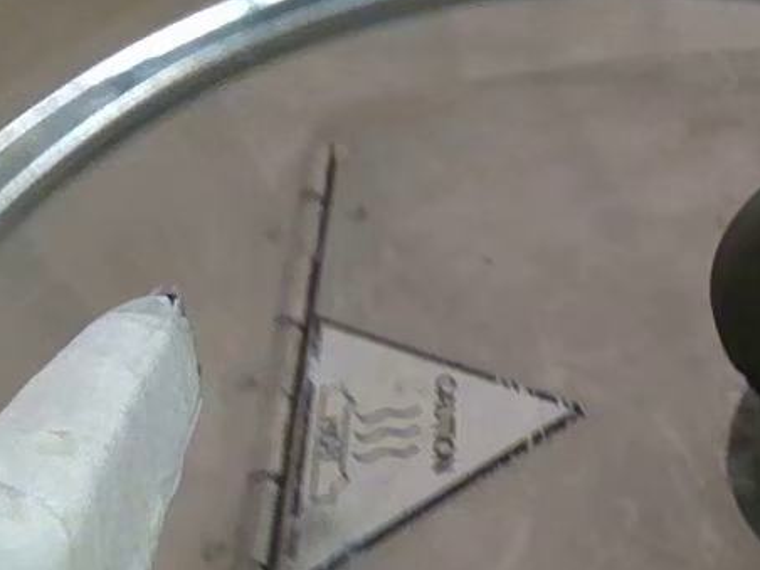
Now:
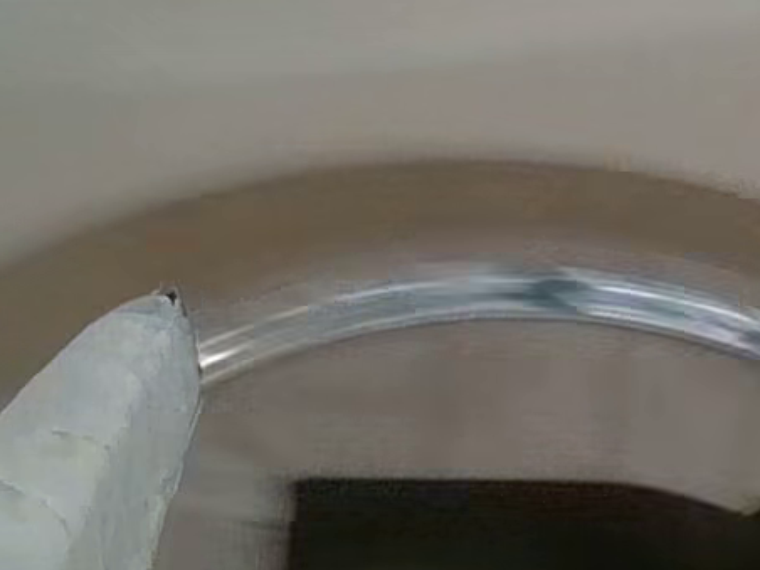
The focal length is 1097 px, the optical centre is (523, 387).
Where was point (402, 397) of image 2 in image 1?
[449, 66]
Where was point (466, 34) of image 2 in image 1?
out of view
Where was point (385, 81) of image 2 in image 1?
out of view
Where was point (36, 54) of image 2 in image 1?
out of view
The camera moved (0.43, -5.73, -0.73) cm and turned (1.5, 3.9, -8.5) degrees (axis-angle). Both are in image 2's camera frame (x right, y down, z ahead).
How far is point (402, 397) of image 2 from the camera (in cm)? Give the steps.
Match in image 1: (449, 66)
Lens distortion: small
Without the rotation = (449, 66) rotated by (-1.5, -3.9, 8.5) degrees = (421, 82)
Disparity in y = 82 − 397 = -315 px
Pixels from centre = 82 − 387 = -305 px
Depth = (focal length × move down − pixels from centre × move ahead) ÷ disparity = (1097 × (-5.73) − (-305) × (-0.73)) ÷ (-315) = (-6285.81 − 222.65) ÷ (-315) = -6508.46 ÷ (-315) = 20.7 cm
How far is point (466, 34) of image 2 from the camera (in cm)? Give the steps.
Match in image 1: out of view, so can't triangulate
Estimated depth ≈ 27.6 cm
